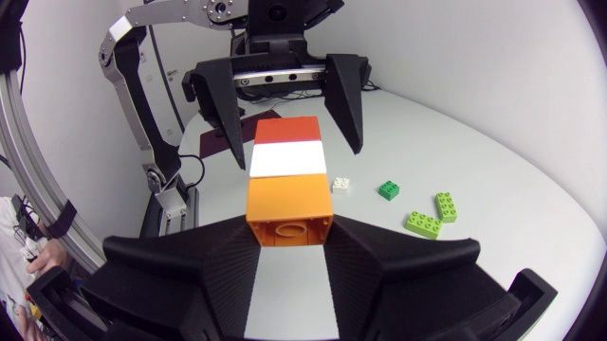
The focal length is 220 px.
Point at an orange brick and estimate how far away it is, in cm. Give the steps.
Position in the image: (289, 209)
Edge pixels: (246, 214), (331, 208)
Span in the image = √((331 - 246)² + (214 - 208)²) = 85 px
True span ≈ 3.0 cm
Depth = focal length × true span / span in the image = 220 × 3.0 / 85 = 7.8 cm
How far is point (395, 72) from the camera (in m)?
0.85
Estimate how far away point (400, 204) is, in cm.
38.3
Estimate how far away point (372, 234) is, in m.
0.06
